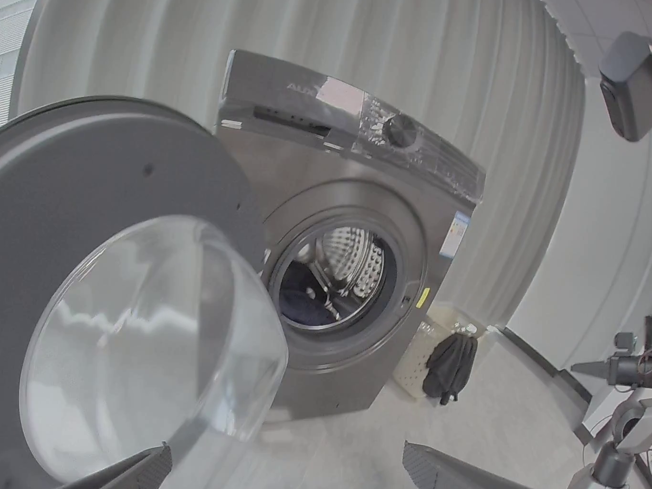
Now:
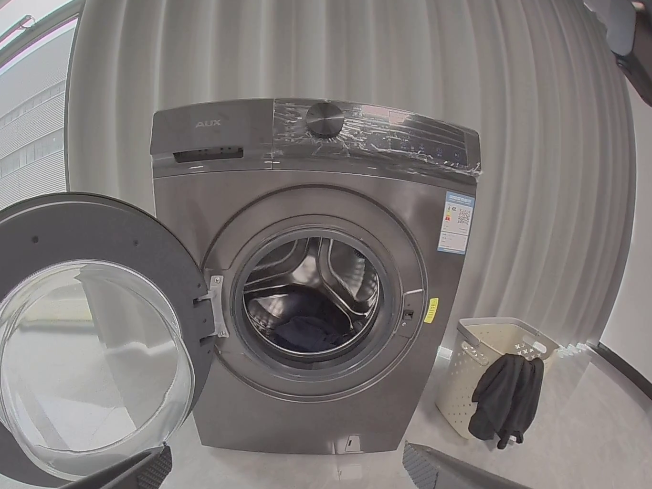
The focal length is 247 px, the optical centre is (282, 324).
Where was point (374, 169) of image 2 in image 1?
[419, 183]
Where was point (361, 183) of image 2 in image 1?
[408, 191]
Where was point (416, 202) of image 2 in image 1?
[437, 214]
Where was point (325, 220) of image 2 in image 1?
[372, 214]
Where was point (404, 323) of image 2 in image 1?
[402, 305]
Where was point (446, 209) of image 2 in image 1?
[452, 224]
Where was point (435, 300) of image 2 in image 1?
[426, 290]
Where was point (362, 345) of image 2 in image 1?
[361, 322]
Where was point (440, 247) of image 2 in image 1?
[441, 251]
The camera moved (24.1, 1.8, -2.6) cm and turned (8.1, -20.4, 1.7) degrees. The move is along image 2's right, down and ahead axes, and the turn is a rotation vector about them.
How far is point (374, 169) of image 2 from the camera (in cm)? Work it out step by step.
Same point in image 1: (419, 183)
Lens distortion: too large to triangulate
Estimated depth: about 34.8 cm
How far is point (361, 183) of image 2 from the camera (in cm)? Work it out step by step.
Same point in image 1: (408, 191)
Lens distortion: too large to triangulate
Estimated depth: about 36.0 cm
